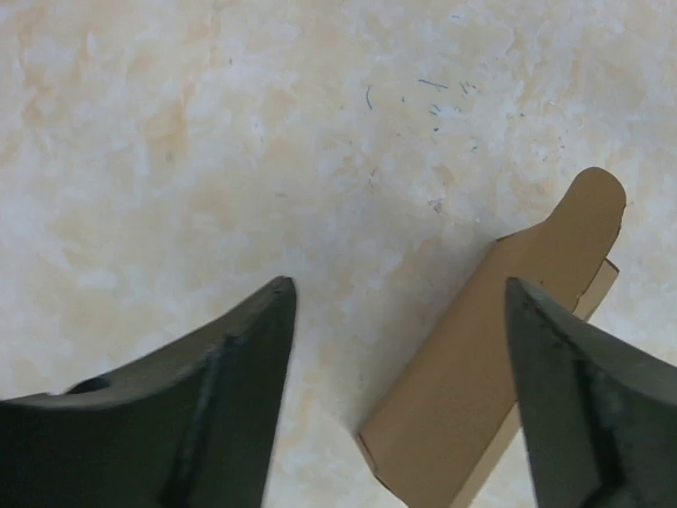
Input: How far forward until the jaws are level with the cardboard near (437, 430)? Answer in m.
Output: Measured along the approach axis, the fingertips are short of the cardboard near (437, 430) by 0.005 meters.
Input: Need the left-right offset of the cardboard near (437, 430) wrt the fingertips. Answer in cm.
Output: The left/right gap between the gripper fingers and the cardboard near (437, 430) measures 1.9 centimeters to the right.
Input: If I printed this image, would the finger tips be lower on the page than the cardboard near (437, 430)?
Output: No.
